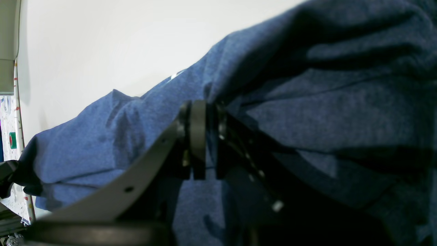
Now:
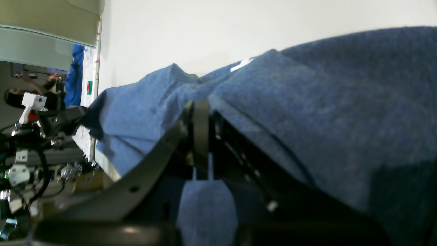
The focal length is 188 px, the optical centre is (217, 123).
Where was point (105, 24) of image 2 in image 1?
[22, 68]
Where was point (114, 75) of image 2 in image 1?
[43, 118]
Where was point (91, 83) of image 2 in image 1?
[14, 134]
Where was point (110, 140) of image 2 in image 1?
[52, 190]
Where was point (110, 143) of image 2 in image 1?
[53, 193]
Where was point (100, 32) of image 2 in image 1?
[16, 77]
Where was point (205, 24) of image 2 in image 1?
[133, 51]
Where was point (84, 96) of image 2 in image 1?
[6, 152]
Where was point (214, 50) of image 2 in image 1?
[147, 71]
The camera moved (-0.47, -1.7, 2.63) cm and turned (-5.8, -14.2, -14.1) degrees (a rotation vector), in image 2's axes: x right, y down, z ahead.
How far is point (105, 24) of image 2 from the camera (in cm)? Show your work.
Match in image 1: (22, 68)
Lens distortion: small
Without the rotation = (22, 68) rotated by (5.8, 14.2, 14.1) degrees = (112, 24)
Disparity in x = 112 − 105 = 7 px, too small to triangulate
Depth by eye ≈ 49.5 cm
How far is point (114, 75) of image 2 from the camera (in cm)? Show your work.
Match in image 1: (43, 118)
Lens distortion: small
Without the rotation = (43, 118) rotated by (5.8, 14.2, 14.1) degrees = (119, 70)
Disparity in x = 119 − 114 = 5 px, too small to triangulate
Depth by eye ≈ 40.8 cm
